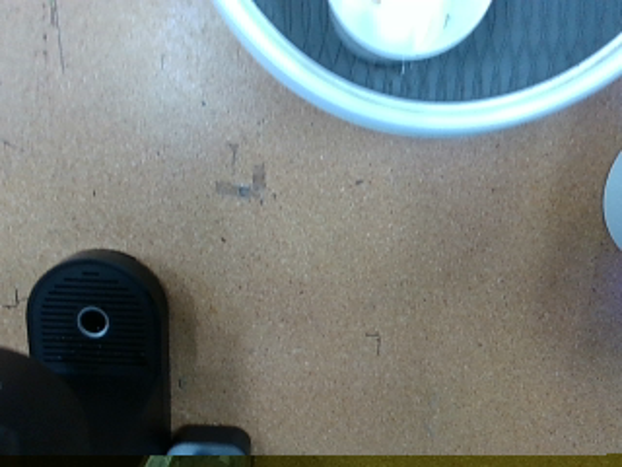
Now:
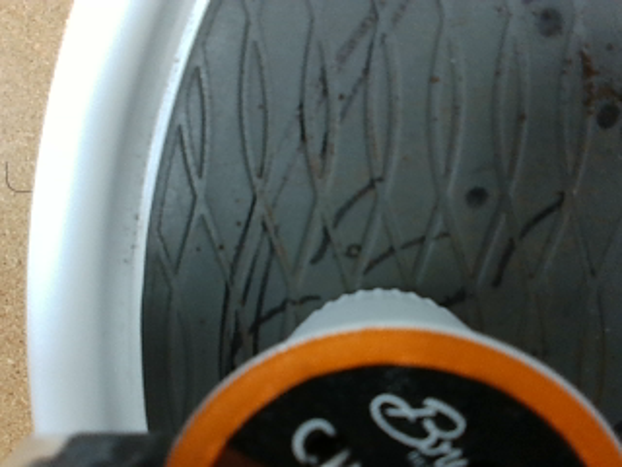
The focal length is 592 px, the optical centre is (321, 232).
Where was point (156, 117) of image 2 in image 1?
out of view
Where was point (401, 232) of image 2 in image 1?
out of view
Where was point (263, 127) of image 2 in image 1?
out of view
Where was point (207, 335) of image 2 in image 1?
out of view
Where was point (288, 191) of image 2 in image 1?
out of view
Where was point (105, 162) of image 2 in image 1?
out of view
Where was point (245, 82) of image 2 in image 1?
out of view
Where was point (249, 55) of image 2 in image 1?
out of view
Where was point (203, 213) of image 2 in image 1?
out of view
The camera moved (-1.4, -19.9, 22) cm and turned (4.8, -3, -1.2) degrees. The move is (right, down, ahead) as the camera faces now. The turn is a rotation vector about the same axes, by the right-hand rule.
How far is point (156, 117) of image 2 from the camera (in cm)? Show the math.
Match in image 1: out of view, so can't triangulate
Estimated depth ≈ 9.4 cm
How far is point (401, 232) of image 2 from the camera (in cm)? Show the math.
Match in image 1: out of view, so can't triangulate
Estimated depth ≈ 9.8 cm
